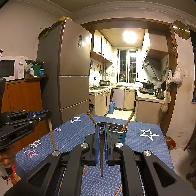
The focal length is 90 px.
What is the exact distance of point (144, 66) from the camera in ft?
8.51

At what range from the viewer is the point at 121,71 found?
346.9 centimetres

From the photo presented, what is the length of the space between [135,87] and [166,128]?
2.05 meters

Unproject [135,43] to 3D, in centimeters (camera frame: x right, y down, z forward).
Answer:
(123.3, -185.7, 258.7)

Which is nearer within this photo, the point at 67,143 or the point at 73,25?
the point at 67,143

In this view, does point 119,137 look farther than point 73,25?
No

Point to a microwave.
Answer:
[5,68]

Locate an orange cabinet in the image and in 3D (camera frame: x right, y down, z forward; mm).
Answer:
(21, 96), at (-763, -25, 694)

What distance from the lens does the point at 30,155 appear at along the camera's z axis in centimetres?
31.8

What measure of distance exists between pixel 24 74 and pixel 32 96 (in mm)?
249

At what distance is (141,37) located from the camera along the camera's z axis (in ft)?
6.43

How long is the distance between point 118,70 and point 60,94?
302.7cm

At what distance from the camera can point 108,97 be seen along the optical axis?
2638 mm

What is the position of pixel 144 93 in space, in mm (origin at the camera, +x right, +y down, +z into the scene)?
(1046, -103, 1902)

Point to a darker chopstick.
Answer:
[101, 155]

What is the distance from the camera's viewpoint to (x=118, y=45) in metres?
2.96

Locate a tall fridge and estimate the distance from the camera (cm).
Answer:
[71, 75], 100.9 cm

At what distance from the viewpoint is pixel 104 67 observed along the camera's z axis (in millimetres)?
3497

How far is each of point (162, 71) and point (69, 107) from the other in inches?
77.71

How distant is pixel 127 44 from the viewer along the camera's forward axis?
9.182ft

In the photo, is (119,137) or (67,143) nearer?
(119,137)

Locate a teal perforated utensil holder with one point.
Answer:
[117,132]
